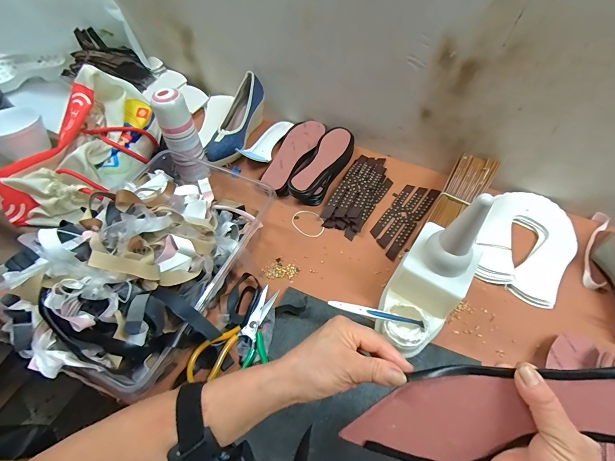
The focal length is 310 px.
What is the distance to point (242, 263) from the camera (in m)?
0.594

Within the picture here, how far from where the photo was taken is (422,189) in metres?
0.709

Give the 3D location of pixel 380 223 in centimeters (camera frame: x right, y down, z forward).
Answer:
(15.3, -1.4, 65.1)

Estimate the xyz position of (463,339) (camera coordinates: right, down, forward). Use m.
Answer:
(0.261, 0.182, 0.521)

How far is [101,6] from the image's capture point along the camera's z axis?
0.760 m

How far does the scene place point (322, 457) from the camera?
421 mm

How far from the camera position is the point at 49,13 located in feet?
2.640

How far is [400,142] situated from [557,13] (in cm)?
33.6

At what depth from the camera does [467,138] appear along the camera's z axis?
65.5cm

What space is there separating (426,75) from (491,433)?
0.584 meters

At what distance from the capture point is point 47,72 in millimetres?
833

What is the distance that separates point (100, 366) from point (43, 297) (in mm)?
110

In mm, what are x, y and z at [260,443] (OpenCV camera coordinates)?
(-65, 291, 426)

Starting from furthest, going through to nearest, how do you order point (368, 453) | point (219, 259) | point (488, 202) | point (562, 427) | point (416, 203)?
point (416, 203) > point (219, 259) > point (368, 453) > point (488, 202) > point (562, 427)

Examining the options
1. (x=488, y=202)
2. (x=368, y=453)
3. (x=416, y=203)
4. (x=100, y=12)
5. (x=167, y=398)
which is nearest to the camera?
(x=167, y=398)

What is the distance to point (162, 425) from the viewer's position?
0.840 ft

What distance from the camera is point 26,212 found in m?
0.604

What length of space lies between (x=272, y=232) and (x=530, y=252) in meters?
0.505

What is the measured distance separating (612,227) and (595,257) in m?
0.111

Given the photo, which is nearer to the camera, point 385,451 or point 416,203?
point 385,451

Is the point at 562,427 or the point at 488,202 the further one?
the point at 488,202

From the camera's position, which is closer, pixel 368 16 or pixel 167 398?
pixel 167 398

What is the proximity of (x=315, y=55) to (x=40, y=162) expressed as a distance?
0.588 metres
